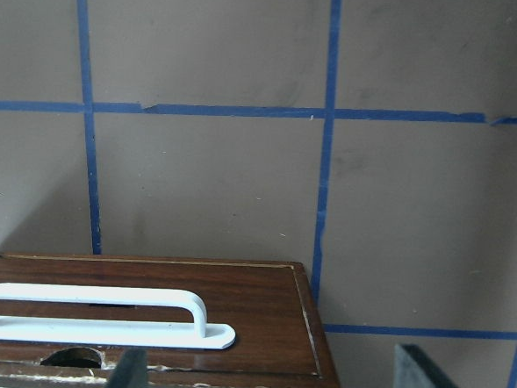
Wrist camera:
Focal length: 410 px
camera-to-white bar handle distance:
0.28 m
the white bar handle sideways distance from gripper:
0.10 m to the left
